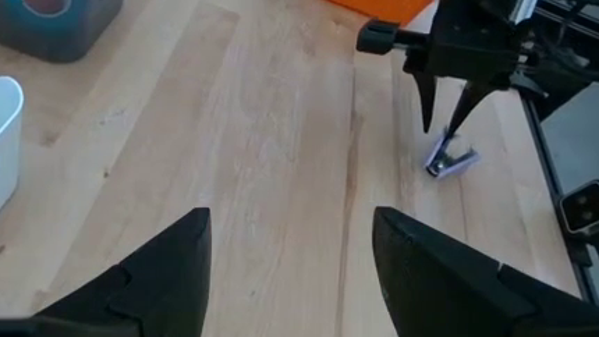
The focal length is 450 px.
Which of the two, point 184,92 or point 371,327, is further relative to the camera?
point 184,92

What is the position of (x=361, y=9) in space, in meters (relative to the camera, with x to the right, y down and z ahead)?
(0.078, -0.205, 0.579)

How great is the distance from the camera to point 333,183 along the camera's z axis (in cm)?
39.7

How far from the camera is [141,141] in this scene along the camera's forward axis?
0.344 m

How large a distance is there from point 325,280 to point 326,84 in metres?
0.219

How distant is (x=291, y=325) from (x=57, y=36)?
11.07 inches

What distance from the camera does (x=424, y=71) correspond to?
1.342 ft

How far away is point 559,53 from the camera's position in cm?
37.8

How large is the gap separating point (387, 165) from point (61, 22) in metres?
0.308

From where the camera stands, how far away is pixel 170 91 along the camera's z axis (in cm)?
38.7

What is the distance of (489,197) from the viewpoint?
46.5 centimetres

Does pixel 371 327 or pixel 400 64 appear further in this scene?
pixel 400 64

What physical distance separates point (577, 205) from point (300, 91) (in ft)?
0.955

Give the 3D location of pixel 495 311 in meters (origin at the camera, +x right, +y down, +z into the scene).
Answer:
(0.027, 0.020, 0.066)

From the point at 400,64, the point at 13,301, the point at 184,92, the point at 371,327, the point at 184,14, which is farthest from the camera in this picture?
the point at 400,64

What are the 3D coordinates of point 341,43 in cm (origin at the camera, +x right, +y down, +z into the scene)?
(4.8, -14.6, 52.9)

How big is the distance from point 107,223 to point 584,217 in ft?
1.410

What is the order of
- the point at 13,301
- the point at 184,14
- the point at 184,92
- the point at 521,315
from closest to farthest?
the point at 521,315 < the point at 13,301 < the point at 184,92 < the point at 184,14

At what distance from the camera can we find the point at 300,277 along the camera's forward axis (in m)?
0.330

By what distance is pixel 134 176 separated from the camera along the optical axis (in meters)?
0.324

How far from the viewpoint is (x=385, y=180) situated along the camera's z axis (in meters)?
0.424

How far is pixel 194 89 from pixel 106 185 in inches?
5.09

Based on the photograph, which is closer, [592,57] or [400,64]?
[400,64]
